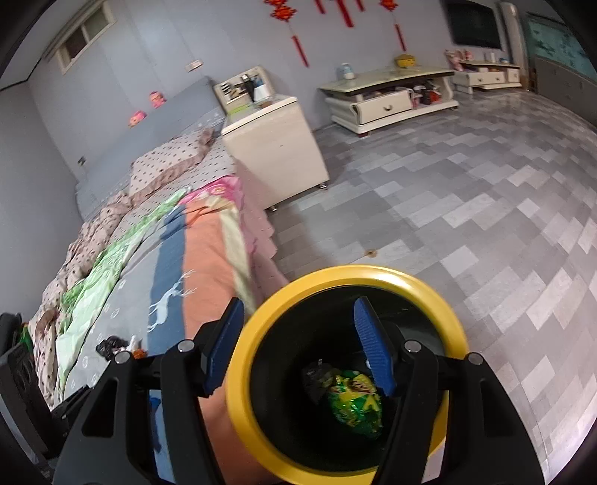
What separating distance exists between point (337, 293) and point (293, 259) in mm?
822

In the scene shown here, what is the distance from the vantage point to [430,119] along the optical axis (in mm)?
1668

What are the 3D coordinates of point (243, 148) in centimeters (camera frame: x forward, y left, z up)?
(115.8, 30.8, 51.6)

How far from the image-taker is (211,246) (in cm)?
50.0

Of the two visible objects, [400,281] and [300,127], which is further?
[300,127]

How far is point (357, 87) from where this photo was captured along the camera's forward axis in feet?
4.887

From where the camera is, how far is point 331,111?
213.3 centimetres

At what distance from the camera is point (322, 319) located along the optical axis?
1.072 ft

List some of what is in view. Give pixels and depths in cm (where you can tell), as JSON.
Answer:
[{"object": "black bag", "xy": [109, 345]}, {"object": "green wrapper", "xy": [355, 407], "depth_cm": 30.8}, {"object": "grey tiled floor", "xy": [485, 224], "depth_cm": 80.8}]

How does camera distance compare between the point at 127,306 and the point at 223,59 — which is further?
the point at 223,59

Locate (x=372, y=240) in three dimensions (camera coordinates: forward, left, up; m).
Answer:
(1.014, -0.332, 0.007)

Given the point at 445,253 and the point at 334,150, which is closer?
the point at 445,253

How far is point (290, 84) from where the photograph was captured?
6.280 ft

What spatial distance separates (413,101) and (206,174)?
1.907 metres

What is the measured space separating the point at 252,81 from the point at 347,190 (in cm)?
120.7

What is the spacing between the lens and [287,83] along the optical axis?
1.900m

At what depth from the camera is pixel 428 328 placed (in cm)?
22.5

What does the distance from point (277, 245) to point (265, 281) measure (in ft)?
2.166
